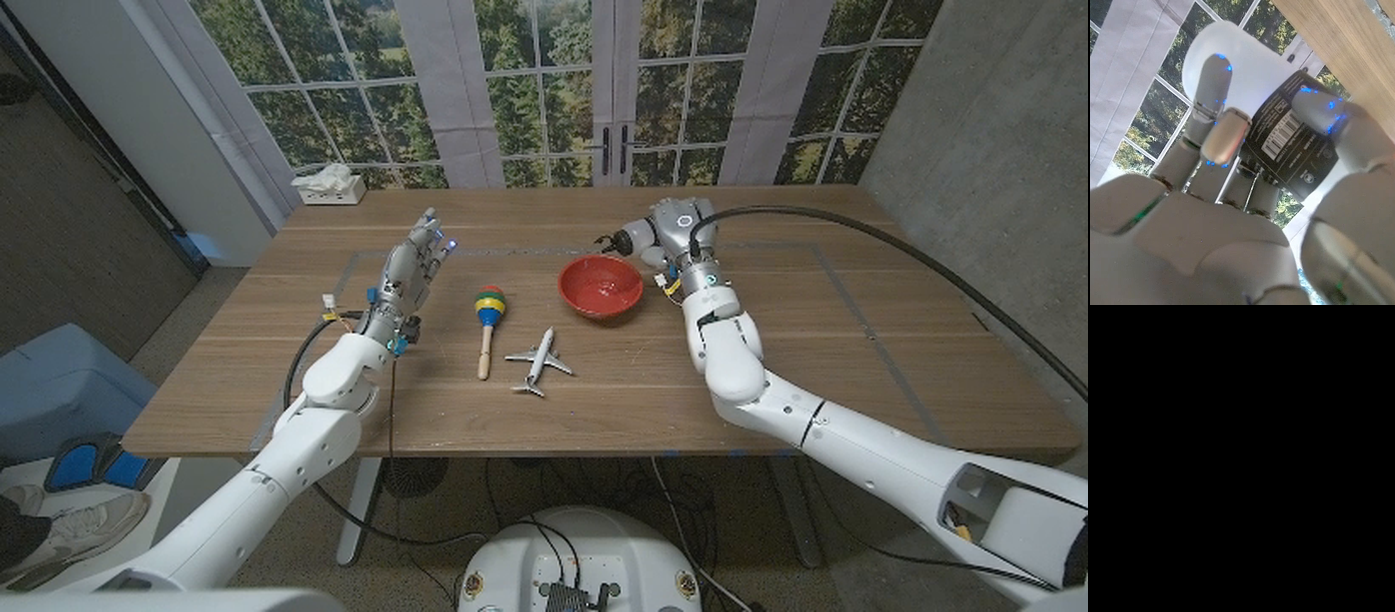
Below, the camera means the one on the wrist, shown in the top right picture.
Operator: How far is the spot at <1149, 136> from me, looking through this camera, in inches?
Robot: 22.3 in
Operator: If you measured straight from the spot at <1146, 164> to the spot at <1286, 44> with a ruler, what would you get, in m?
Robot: 0.509 m
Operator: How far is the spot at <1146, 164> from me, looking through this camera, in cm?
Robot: 59.4 cm
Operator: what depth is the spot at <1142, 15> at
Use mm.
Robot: 474 mm
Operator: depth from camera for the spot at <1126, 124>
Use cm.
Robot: 55.9 cm
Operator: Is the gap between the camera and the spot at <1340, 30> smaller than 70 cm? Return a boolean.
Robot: True
